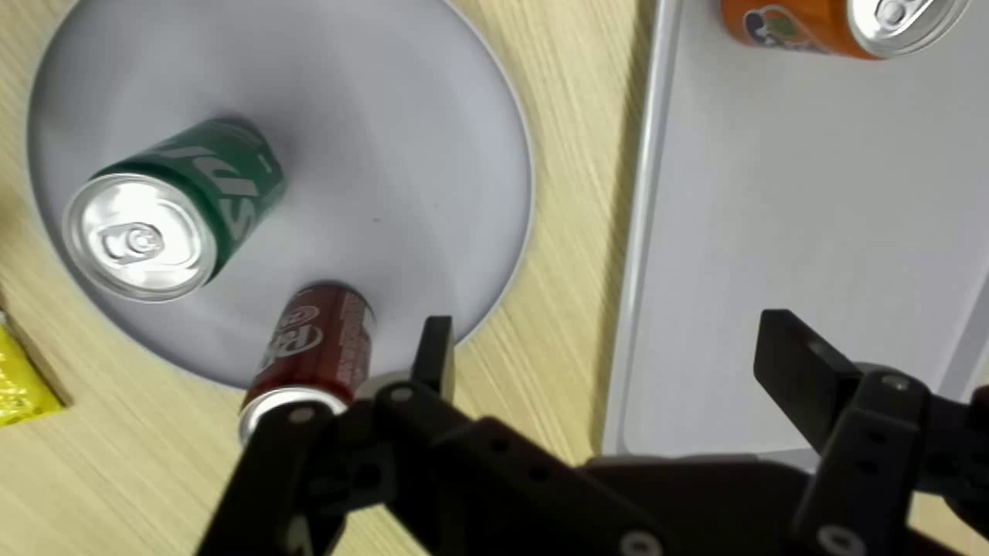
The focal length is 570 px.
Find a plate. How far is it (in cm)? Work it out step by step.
Location: (368, 86)
Opposite edges: (34, 193), (533, 193)
Apparent size = 533 - 34 = 499 px
True size ≈ 27.0 cm
Depth = focal length * true size / apparent size = 570 * 27.0 / 499 = 30.8 cm
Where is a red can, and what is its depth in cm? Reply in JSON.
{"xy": [317, 354], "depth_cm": 28.2}
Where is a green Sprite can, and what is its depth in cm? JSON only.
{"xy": [166, 211], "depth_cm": 21.9}
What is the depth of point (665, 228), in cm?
36.7
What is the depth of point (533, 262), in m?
0.37
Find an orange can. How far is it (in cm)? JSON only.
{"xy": [870, 29], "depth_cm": 22.2}
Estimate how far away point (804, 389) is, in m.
0.14
